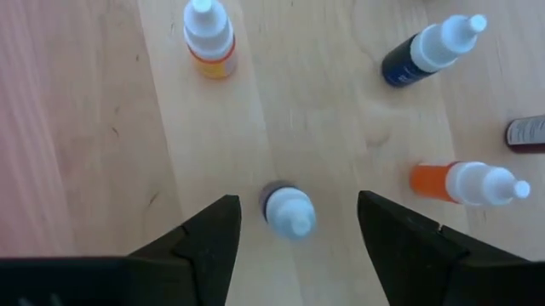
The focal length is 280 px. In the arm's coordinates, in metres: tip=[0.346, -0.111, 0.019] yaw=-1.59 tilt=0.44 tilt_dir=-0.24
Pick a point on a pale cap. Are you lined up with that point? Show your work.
Pale cap: at (288, 209)
Where the gripper would land: (298, 200)
Offset right in the picture ≈ -0.006 m
Offset up in the picture ≈ -0.002 m
Picture right, in the arm's axes = (cos(yaw), sin(yaw)) = (cos(-1.59), sin(-1.59)) = (-0.019, -1.000)
Picture up, in the arm's axes = (-sin(yaw), cos(yaw)) = (1.000, -0.019)
Move = offset right × picture right + offset up × picture up = -0.006 × (-0.019, -1.000) + (-0.002) × (1.000, -0.019) = (-0.002, 0.006) m
New position = tip + move = (0.346, -0.111) + (-0.002, 0.006) = (0.344, -0.105) m
Distance to move = √((-0.002)² + 0.006²) = 0.006 m
Lined up (within 0.02 m)? 0.006 < 0.02, so yes
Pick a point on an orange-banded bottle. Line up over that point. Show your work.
Orange-banded bottle: at (209, 34)
Where the gripper would land: (298, 200)
Offset right in the picture ≈ -0.033 m
Offset up in the picture ≈ 0.055 m
Picture right, in the arm's axes = (cos(yaw), sin(yaw)) = (cos(-1.59), sin(-1.59)) = (-0.019, -1.000)
Picture up, in the arm's axes = (-sin(yaw), cos(yaw)) = (1.000, -0.019)
Move = offset right × picture right + offset up × picture up = -0.033 × (-0.019, -1.000) + 0.055 × (1.000, -0.019) = (0.056, 0.032) m
New position = tip + move = (0.346, -0.111) + (0.056, 0.032) = (0.402, -0.079) m
Distance to move = √(0.056² + 0.032²) = 0.064 m
Lined up before moving (within 0.02 m)? 0.064 ≥ 0.02, so no
